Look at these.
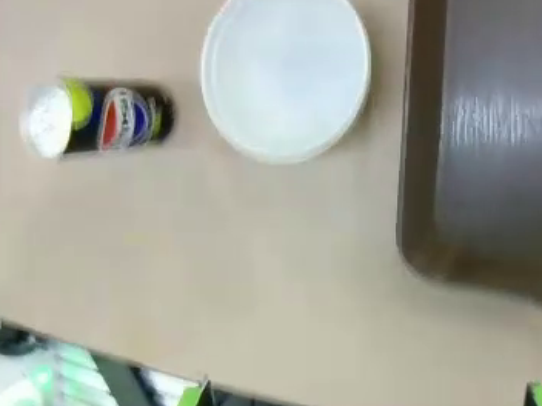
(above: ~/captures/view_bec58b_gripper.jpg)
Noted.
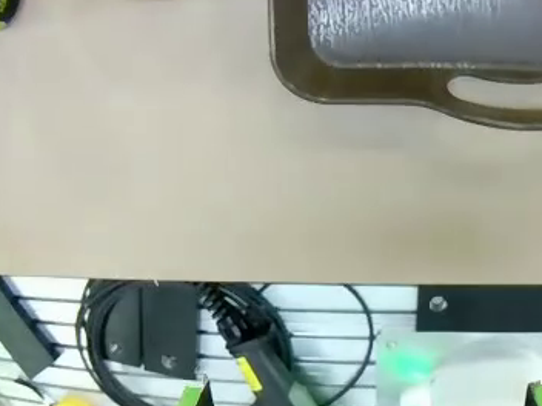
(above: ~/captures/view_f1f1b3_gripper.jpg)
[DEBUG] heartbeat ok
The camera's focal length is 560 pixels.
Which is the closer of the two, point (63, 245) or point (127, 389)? point (63, 245)
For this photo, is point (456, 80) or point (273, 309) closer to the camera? point (456, 80)
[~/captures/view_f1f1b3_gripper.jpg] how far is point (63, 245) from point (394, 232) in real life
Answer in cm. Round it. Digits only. 25
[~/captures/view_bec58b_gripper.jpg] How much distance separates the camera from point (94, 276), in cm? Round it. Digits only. 50
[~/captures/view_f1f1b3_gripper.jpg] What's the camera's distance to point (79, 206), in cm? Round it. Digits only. 40
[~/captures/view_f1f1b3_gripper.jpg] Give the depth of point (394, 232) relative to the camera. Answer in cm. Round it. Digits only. 36
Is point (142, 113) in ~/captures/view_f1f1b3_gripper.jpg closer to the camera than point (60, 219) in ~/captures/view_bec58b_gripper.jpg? Yes.
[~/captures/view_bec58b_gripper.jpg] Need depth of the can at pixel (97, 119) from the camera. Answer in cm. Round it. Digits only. 36
